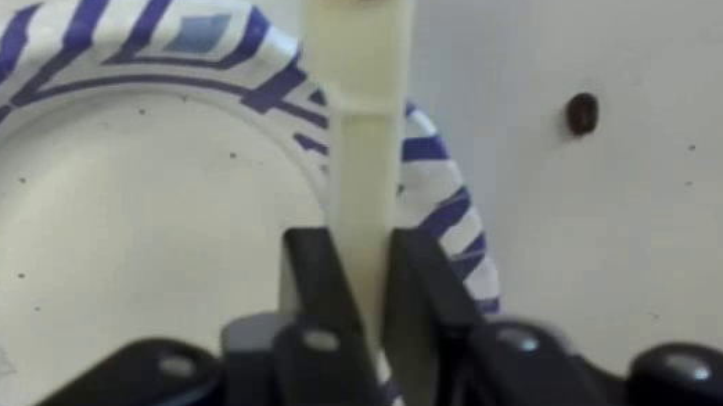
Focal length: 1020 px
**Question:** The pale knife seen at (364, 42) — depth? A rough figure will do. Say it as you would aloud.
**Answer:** Six inches.

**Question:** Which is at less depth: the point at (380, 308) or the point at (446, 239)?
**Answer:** The point at (380, 308).

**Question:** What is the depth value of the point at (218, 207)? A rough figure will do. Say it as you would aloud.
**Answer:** Ten inches.

